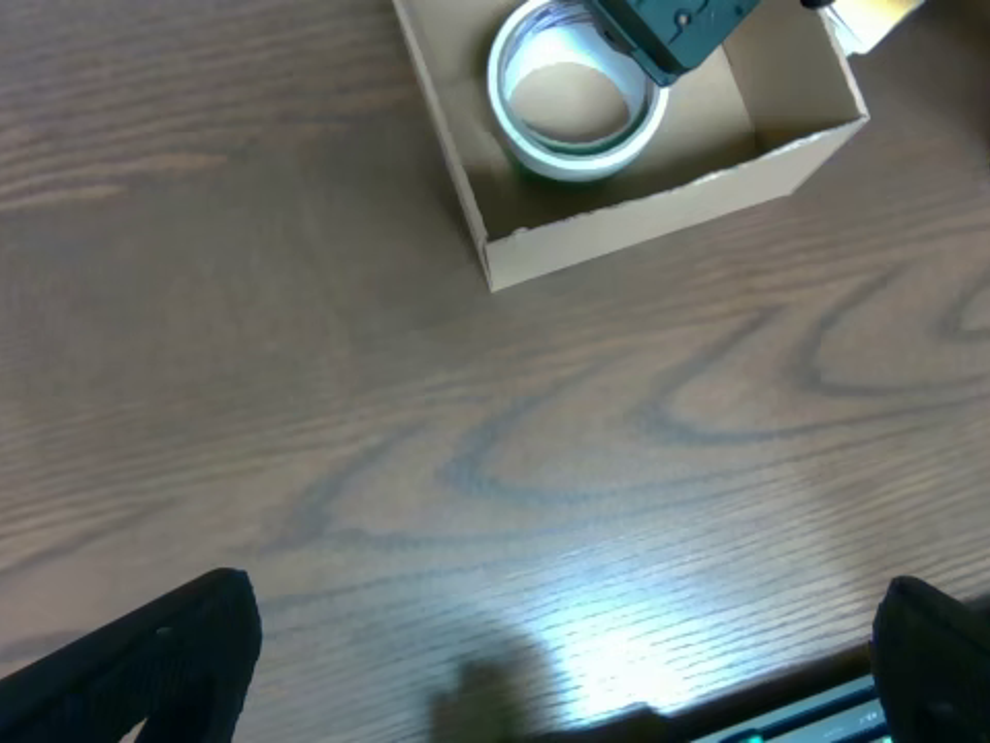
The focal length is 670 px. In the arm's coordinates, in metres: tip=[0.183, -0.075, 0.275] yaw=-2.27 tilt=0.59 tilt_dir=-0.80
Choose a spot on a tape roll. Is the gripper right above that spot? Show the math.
Tape roll: pixel (549, 34)
Spot straight below the gripper: (524, 499)
Gap right in the picture ≈ 0.008 m
Gap up in the picture ≈ 0.255 m
Picture right, in the arm's axes = (cos(yaw), sin(yaw)) = (cos(-2.27), sin(-2.27)) = (-0.644, -0.765)
Picture up, in the arm's axes = (-sin(yaw), cos(yaw)) = (0.765, -0.644)
Move = gap right × picture right + gap up × picture up = 0.008 × (-0.644, -0.765) + 0.255 × (0.765, -0.644) = (0.190, -0.170) m
New position = tip + move = (0.183, -0.075) + (0.190, -0.170) = (0.373, -0.245) m
Length of the move = √(0.190² + (-0.170)²) = 0.255 m
Lined up (within 0.02 m)? 0.255 ≥ 0.02, so no
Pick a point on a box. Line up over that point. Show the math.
Box: pixel (766, 110)
Spot straight below the gripper: (524, 499)
Gap right in the picture ≈ 0.138 m
Gap up in the picture ≈ 0.227 m
Picture right, in the arm's axes = (cos(yaw), sin(yaw)) = (cos(-2.27), sin(-2.27)) = (-0.644, -0.765)
Picture up, in the arm's axes = (-sin(yaw), cos(yaw)) = (0.765, -0.644)
Move = gap right × picture right + gap up × picture up = 0.138 × (-0.644, -0.765) + 0.227 × (0.765, -0.644) = (0.085, -0.252) m
New position = tip + move = (0.183, -0.075) + (0.085, -0.252) = (0.268, -0.327) m
Length of the move = √(0.085² + (-0.252)²) = 0.266 m
Lined up before moving (within 0.02 m)? 0.266 ≥ 0.02, so no
